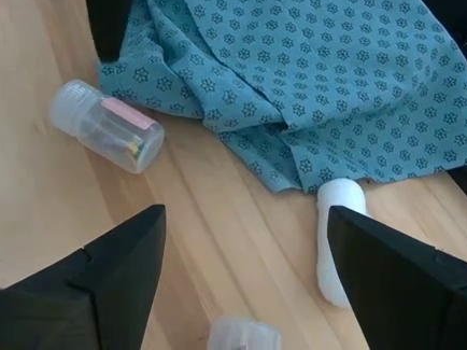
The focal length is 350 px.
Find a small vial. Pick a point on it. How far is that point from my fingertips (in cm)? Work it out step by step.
Where the fingertips would meet: at (253, 218), depth ~ 10.9 cm
Small vial: at (116, 130), depth ~ 19.6 cm
Ahead = object depth - fingertip depth = 19.6 - 10.9 = 8.7 cm
Right of the fingertips ~ -6.9 cm
Down from the fingertips ~ -3.4 cm
Distance = sqrt(ahead**2 + right**2 + down**2) = sqrt(8.7**2 + (-6.9)**2 + (-3.4)**2) = 11.6 cm
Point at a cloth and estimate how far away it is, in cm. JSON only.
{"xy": [298, 53], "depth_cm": 26.6}
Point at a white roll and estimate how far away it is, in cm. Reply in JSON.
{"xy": [341, 193], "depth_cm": 22.2}
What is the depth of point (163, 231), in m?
0.099
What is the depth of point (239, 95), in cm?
21.2
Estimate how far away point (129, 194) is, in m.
0.205
